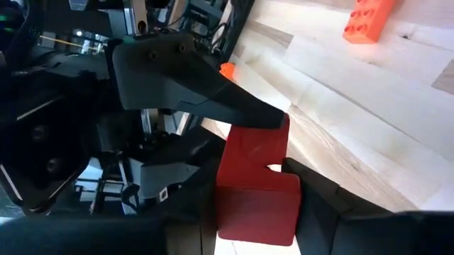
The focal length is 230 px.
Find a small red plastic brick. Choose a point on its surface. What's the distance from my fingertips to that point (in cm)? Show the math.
Where the fingertips would meet: at (250, 169), depth ≈ 11.0 cm
Small red plastic brick: at (369, 15), depth ≈ 23.7 cm
Forward = object depth - fingertip depth = 23.7 - 11.0 = 12.7 cm
Right of the fingertips ≈ 13.7 cm
Down from the fingertips ≈ -13.9 cm
Total distance = sqrt(forward^2 + right^2 + down^2) = sqrt(12.7^2 + 13.7^2 + (-13.9)^2) = 23.3 cm
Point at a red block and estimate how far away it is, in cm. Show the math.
Location: (257, 191)
Edges: (216, 180), (299, 180)
Size in the image = 299 - 216 = 83 px
True size ≈ 3.0 cm
Depth = focal length * true size / size in the image = 230 * 3.0 / 83 = 8.3 cm
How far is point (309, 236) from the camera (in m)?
0.076
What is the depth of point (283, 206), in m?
0.082
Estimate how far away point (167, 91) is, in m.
0.112
